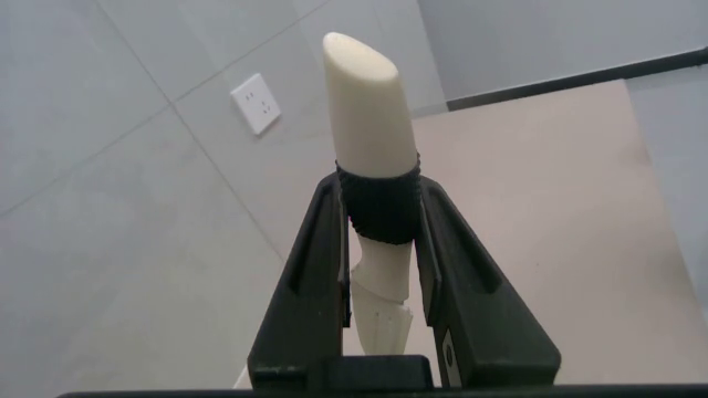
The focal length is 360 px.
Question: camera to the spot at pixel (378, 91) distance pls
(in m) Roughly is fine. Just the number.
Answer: 0.08

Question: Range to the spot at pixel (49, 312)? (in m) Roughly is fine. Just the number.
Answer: 0.40

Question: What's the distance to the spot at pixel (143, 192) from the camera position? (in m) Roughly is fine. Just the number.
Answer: 0.49

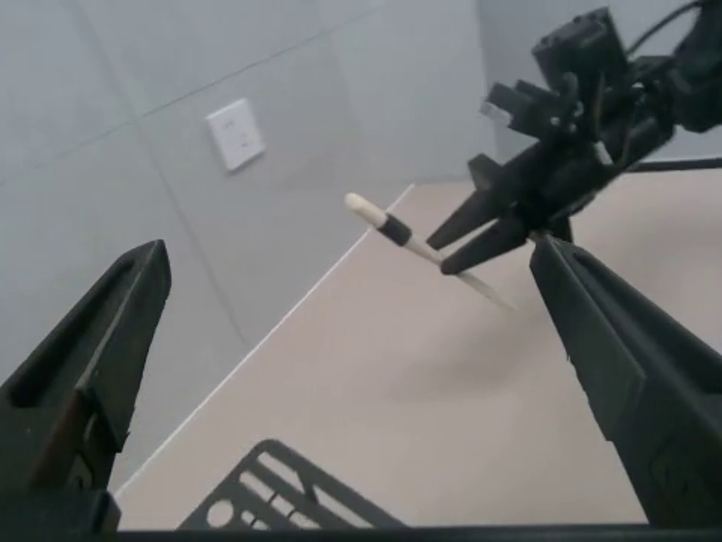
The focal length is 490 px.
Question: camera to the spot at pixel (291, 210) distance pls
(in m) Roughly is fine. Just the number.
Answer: 0.89

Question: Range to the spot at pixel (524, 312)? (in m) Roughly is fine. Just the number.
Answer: 0.72

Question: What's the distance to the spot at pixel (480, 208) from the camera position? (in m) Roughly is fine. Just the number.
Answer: 0.45

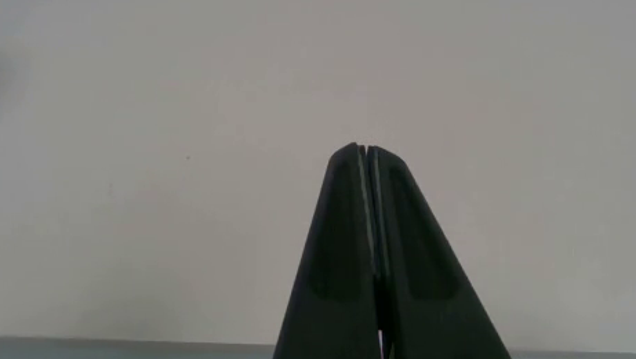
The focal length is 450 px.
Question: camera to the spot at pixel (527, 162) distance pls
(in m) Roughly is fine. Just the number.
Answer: 0.39

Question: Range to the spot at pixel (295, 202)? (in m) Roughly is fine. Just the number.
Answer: 0.38

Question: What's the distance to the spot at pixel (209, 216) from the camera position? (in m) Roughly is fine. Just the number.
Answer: 0.38

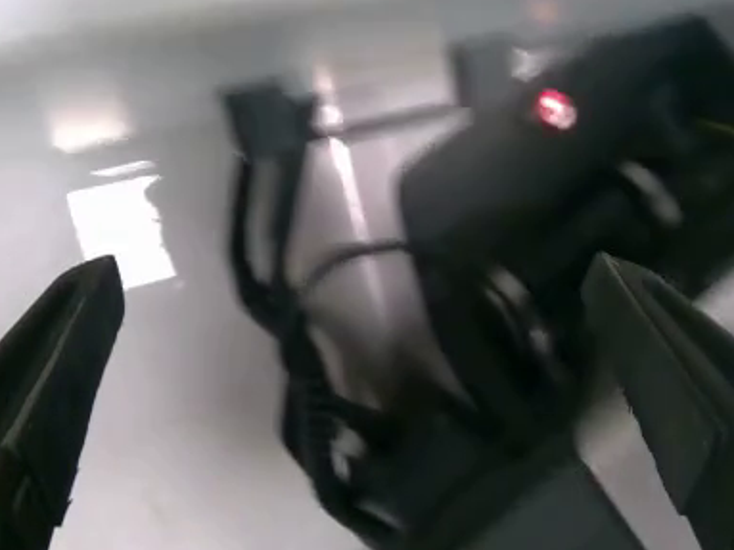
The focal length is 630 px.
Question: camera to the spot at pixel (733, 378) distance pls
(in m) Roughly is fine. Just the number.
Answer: 0.10

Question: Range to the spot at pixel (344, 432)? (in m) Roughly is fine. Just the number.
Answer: 0.43

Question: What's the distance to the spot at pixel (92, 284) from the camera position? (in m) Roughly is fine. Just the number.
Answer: 0.11

